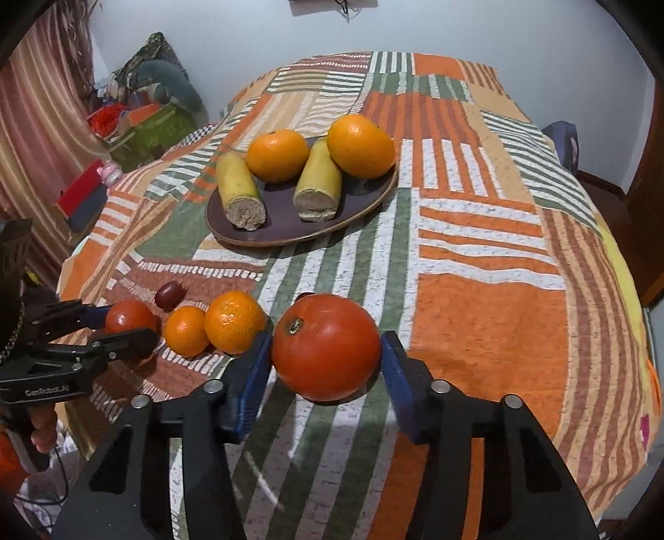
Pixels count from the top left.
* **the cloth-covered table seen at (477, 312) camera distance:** 128 mm
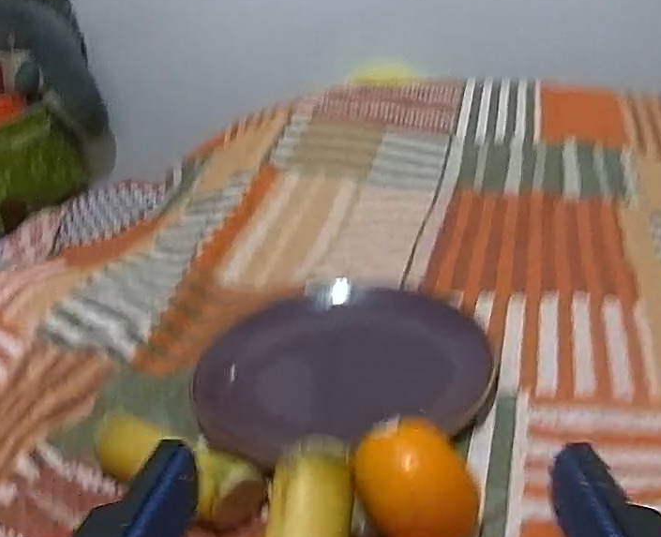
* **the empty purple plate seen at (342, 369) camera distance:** 373 mm
